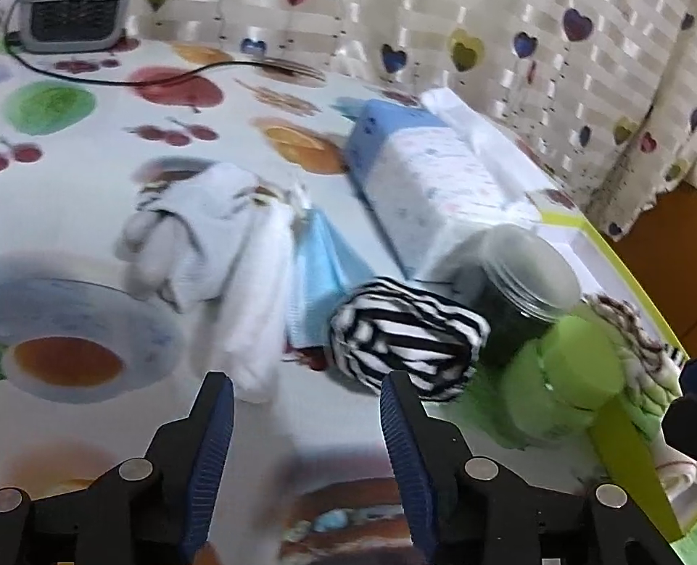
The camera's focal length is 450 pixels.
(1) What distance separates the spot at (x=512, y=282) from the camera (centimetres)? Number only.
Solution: 23
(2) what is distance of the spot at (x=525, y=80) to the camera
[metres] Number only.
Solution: 0.72
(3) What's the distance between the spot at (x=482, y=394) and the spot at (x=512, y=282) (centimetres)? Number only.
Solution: 7
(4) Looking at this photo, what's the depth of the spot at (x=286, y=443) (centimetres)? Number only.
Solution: 18
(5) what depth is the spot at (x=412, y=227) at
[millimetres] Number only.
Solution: 273
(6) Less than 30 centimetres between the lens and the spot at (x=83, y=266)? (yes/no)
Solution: yes
